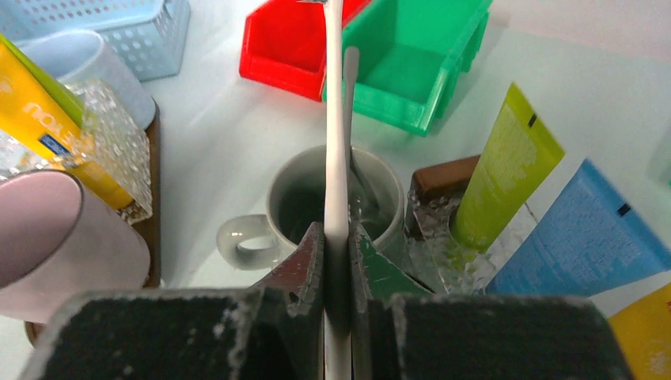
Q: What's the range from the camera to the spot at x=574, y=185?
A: Approximately 14.0 centimetres.
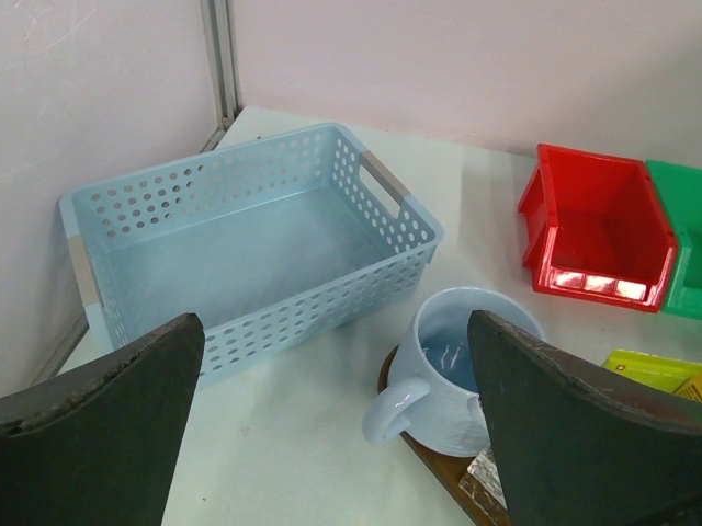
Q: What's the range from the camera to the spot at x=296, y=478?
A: Approximately 35.6 centimetres.
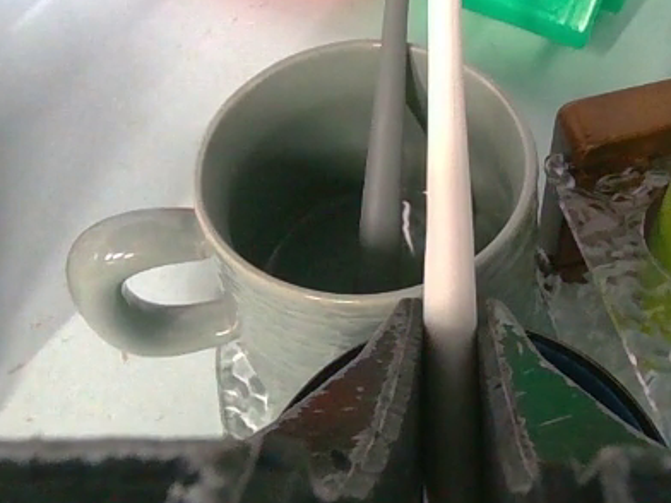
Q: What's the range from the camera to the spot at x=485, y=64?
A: Approximately 32.5 centimetres.
